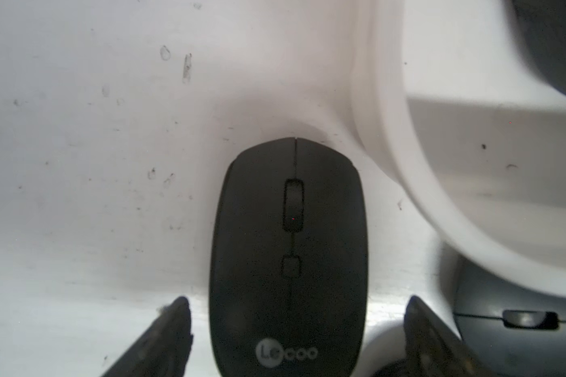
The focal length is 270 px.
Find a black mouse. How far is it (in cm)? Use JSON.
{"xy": [288, 284], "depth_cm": 9.2}
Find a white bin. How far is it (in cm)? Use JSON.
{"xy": [546, 181], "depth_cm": 12.0}
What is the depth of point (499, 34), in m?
0.119
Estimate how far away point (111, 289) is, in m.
0.118
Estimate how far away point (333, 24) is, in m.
0.117
